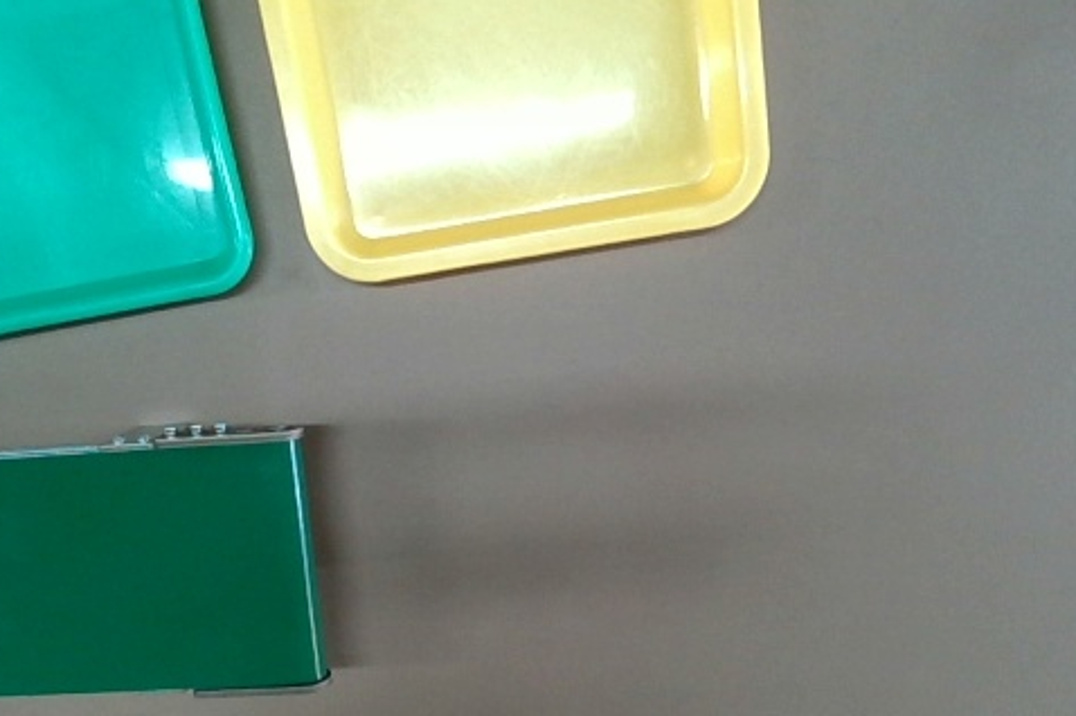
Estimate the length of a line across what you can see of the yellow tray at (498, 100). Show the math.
Actual size: about 26.4 cm
Opposite edges: (283, 113), (761, 78)
Size in pixels = sqrt((761 - 283)^2 + (113 - 78)^2) = 479 px
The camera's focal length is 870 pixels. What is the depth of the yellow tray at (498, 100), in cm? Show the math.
Depth = focal length * actual size / size in pixels = 870 * 26.4 / 479 = 47.9 cm
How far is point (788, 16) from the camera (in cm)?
48.7
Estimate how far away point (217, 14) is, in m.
0.494
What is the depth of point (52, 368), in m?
0.548
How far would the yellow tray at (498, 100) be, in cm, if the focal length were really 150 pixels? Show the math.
Depth = focal length * actual size / size in pixels = 150 * 26.4 / 479 = 8.3 cm
